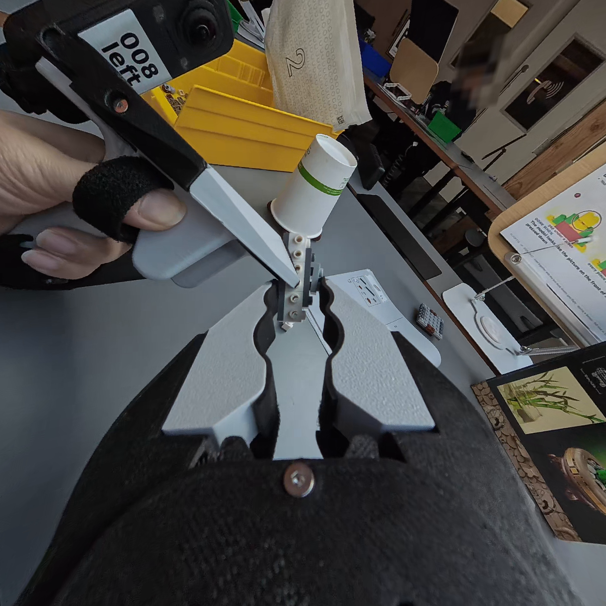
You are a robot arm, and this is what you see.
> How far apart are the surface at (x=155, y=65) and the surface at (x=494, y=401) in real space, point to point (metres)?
Roughly 0.517 m.
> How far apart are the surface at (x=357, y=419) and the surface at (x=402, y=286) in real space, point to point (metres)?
Roughly 0.442 m.
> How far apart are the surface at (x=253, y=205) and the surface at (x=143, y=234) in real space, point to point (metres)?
Roughly 0.288 m.
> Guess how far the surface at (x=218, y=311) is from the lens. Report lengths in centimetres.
Somewhere near 26.4 cm.
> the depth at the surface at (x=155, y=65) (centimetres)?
Roughly 15.2 cm.
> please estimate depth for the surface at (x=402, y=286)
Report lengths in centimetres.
Somewhere near 47.0 cm.
